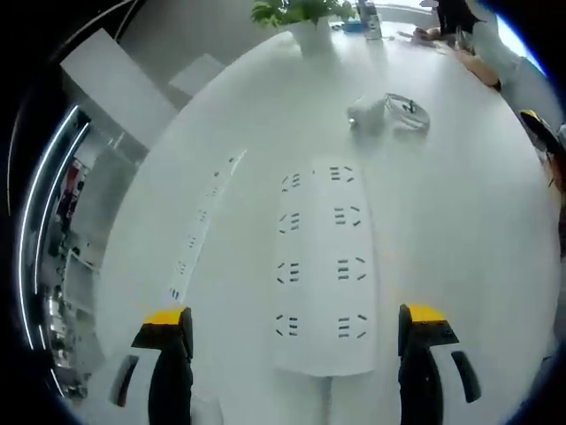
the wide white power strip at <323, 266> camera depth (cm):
14.0
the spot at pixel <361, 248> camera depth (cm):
13.6
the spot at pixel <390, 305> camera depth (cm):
14.0
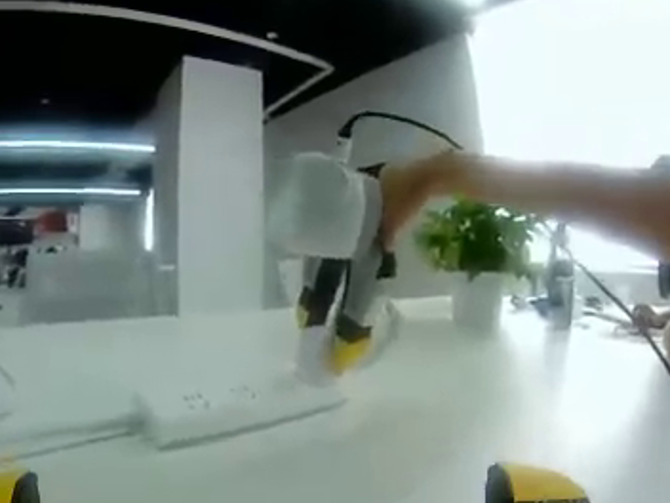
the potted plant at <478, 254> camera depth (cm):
95.8
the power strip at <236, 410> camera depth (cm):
29.3
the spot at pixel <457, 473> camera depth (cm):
25.0
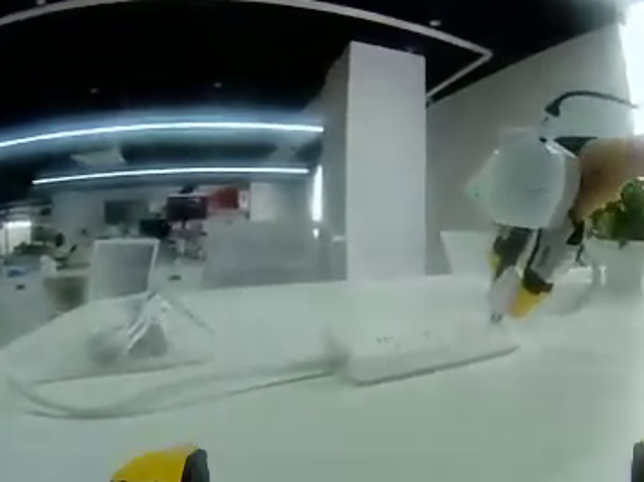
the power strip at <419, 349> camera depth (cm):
31.6
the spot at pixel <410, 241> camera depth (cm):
334.1
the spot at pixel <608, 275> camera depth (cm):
80.3
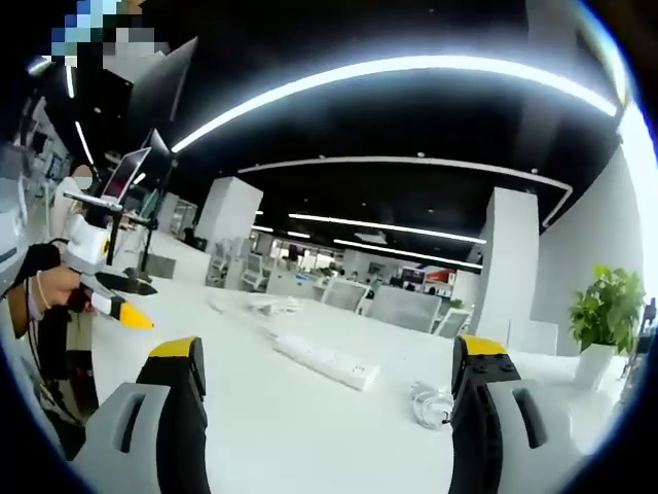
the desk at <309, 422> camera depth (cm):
19.7
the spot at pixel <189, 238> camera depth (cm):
465.5
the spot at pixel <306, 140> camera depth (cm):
311.6
